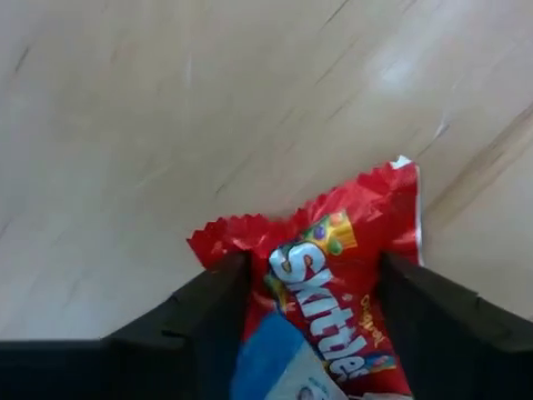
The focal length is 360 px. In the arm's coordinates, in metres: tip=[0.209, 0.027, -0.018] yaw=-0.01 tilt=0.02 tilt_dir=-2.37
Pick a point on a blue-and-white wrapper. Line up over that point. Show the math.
Blue-and-white wrapper: pixel (277, 367)
Going straight down, the gripper lands at: (314, 266)
Offset right in the image ≈ -0.011 m
Offset up in the image ≈ -0.018 m
Image right, in the arm's axes = (cos(yaw), sin(yaw)) = (cos(-0.01), sin(-0.01)) = (1.000, -0.010)
Image up, in the arm's axes = (-sin(yaw), cos(yaw)) = (0.010, 1.000)
Move = offset right · image right + offset up · image up = -0.011 · (1.000, -0.010) + (-0.018) · (0.010, 1.000) = (-0.011, -0.018) m
Target = tip + move = (0.209, 0.027) + (-0.011, -0.018) = (0.198, 0.009) m
Distance to move = √((-0.011)² + (-0.018)²) = 0.021 m
Already lined up (within 0.02 m)? 0.021 ≥ 0.02, so no
